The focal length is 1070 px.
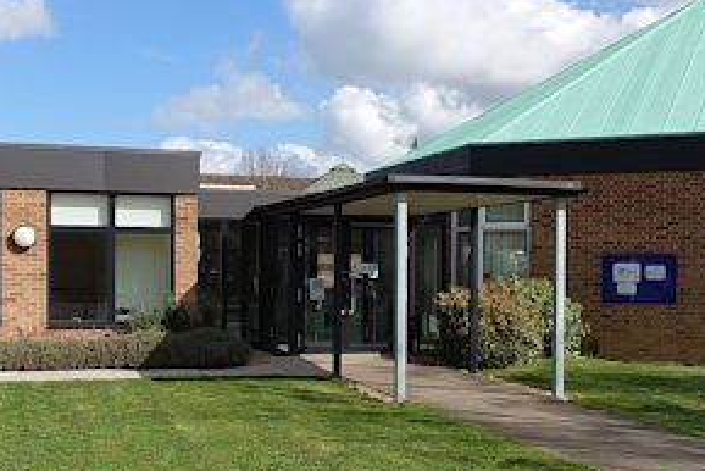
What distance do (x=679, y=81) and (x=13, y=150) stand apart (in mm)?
11953

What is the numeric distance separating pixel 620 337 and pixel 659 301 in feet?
2.87

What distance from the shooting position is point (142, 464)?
877cm

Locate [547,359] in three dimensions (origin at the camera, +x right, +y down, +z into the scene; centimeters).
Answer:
(300, 190, 1648)

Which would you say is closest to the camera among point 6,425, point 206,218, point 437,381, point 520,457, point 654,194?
point 520,457

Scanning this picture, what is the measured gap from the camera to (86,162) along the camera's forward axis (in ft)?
61.1

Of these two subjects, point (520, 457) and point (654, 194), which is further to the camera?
point (654, 194)

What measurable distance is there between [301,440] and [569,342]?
810cm

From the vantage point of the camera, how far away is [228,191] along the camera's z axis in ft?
68.4

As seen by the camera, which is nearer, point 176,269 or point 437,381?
point 437,381

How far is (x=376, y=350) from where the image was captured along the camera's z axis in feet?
61.7

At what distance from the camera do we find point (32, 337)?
17.9 m

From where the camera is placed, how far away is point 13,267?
18.3 meters

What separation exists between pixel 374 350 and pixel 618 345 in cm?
417

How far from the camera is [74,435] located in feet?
33.7

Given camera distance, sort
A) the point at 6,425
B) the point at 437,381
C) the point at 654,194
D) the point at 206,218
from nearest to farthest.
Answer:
1. the point at 6,425
2. the point at 437,381
3. the point at 654,194
4. the point at 206,218

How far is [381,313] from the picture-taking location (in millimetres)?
18820

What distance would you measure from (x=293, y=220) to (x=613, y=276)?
5.39 metres

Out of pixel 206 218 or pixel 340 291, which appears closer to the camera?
pixel 340 291

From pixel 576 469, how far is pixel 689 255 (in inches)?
365

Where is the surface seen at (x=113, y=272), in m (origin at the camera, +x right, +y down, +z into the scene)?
(-4.23, 0.64, 19.08)

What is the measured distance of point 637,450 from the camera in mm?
9793

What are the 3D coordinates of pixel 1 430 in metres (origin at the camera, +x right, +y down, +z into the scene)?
(-3.45, 1.91, 10.66)
